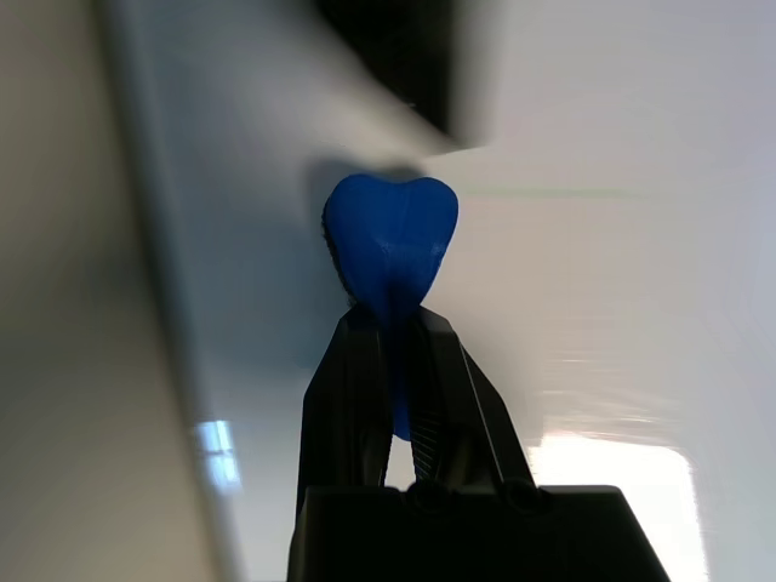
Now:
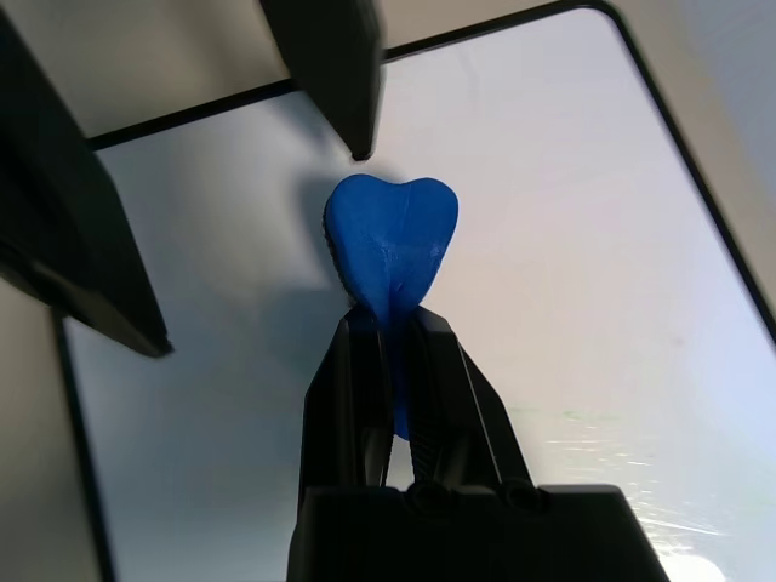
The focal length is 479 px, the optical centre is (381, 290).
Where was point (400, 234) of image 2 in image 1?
moved
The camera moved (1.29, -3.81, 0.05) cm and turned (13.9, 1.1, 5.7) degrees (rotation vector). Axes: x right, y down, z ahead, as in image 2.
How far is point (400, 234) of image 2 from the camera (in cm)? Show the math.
In image 1: it moved, so can't triangulate
Depth ≈ 12.9 cm
